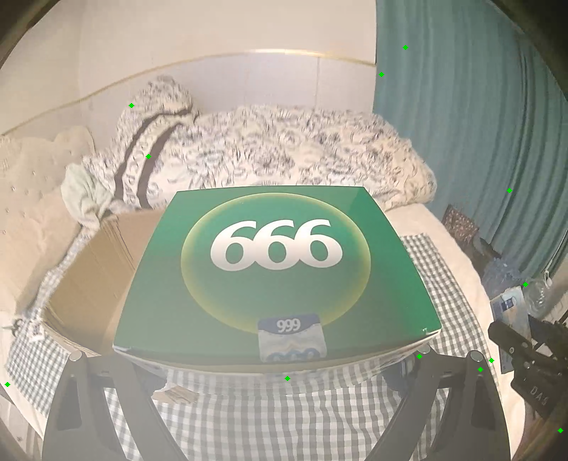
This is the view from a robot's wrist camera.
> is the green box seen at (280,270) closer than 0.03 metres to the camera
no
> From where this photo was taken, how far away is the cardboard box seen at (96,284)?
About 0.295 metres from the camera.
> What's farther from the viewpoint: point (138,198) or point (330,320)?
Point (138,198).
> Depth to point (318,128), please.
Depth: 0.697 metres.
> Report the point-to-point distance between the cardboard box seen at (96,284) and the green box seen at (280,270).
They're about 0.401 metres apart.
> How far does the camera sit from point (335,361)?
Estimated at 0.053 metres.
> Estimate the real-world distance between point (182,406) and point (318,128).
About 0.847 metres.
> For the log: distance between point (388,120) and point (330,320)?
Best guess: 1.420 metres.
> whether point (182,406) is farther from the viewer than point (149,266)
yes
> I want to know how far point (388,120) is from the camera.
Close to 1.045 metres.
